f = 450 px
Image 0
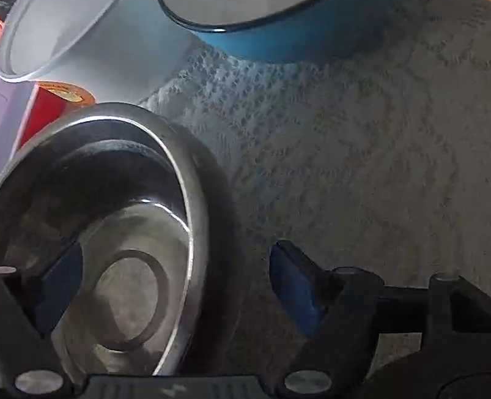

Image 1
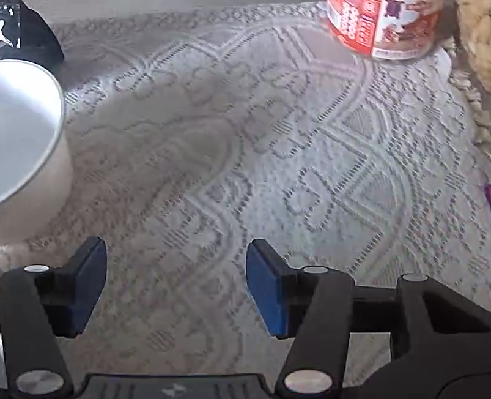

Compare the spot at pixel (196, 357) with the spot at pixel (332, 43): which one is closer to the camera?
The nearer one is the spot at pixel (196, 357).
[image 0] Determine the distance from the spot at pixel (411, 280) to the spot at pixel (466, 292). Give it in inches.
They're about 3.7 inches apart.
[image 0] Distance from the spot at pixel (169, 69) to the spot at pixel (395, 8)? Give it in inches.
That's roughly 5.7 inches.
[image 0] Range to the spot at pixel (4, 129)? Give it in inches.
15.1 inches or so.
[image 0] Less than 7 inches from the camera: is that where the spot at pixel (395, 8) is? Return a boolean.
false
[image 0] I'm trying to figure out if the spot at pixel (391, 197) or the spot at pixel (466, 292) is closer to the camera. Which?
The spot at pixel (466, 292).
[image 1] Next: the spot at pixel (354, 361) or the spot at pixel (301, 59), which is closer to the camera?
The spot at pixel (354, 361), it seems.
